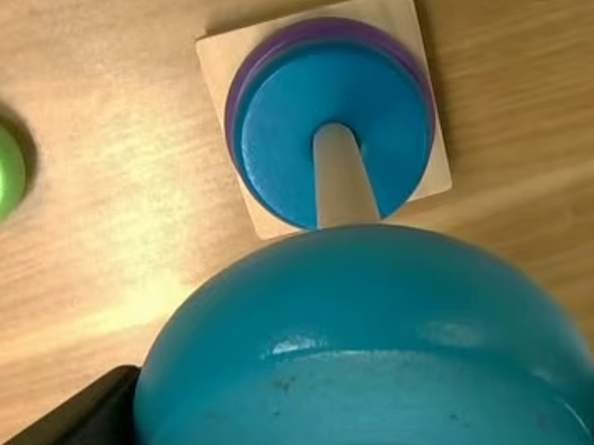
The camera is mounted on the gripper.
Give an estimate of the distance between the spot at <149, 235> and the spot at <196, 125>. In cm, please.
5.4 cm
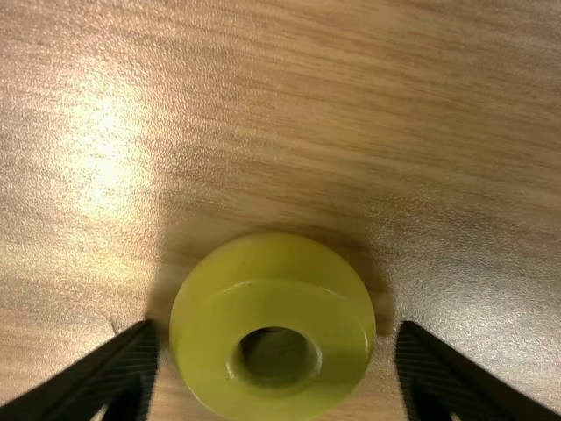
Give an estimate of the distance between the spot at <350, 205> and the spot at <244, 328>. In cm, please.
3.8 cm
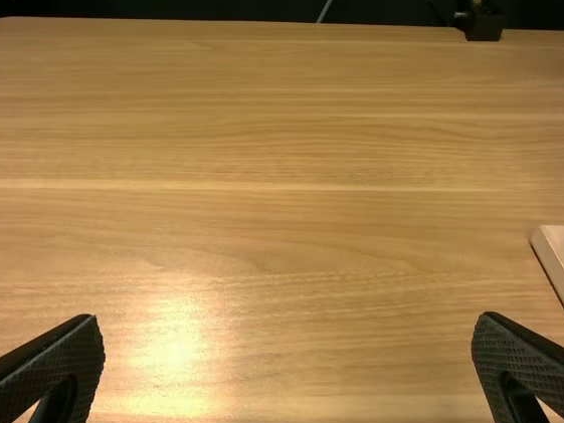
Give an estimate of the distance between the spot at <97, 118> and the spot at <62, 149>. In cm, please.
5.2 cm
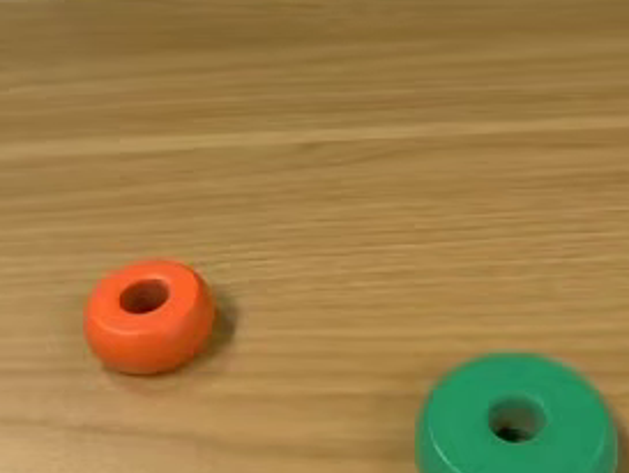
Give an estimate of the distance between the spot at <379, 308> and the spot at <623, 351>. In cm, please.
8.7 cm
